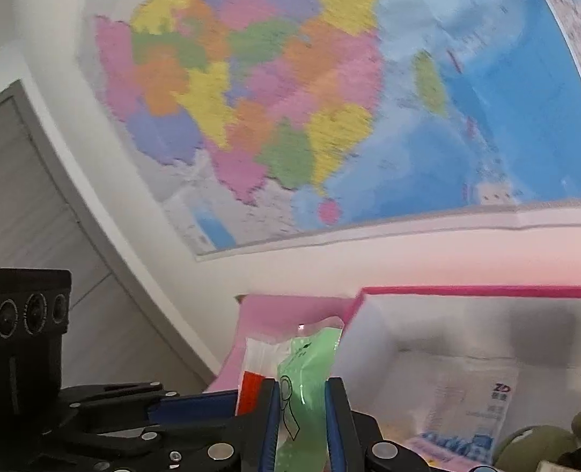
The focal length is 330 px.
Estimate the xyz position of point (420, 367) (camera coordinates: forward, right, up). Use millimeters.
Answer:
(289, 130, -126)

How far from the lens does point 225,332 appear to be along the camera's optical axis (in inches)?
40.51

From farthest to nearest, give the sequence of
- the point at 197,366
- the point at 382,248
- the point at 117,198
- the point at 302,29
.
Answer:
the point at 197,366
the point at 117,198
the point at 382,248
the point at 302,29

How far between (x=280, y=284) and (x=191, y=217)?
0.24 meters

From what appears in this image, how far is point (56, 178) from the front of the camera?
117.2cm

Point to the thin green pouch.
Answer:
(306, 409)

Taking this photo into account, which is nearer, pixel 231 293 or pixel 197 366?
pixel 231 293

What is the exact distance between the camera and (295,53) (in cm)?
26.1

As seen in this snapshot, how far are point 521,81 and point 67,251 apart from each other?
148.8cm

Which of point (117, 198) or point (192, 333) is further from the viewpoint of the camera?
point (192, 333)

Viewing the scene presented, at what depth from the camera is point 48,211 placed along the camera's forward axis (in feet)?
3.75

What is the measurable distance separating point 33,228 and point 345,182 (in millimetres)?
1374

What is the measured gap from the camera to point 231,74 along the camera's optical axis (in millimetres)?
328

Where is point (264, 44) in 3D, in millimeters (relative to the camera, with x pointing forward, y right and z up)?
(275, -25, 183)

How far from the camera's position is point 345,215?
0.34 m

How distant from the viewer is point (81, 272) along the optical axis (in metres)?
1.20

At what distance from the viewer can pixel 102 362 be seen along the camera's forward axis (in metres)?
1.17

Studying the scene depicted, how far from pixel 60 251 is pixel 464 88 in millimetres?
1454
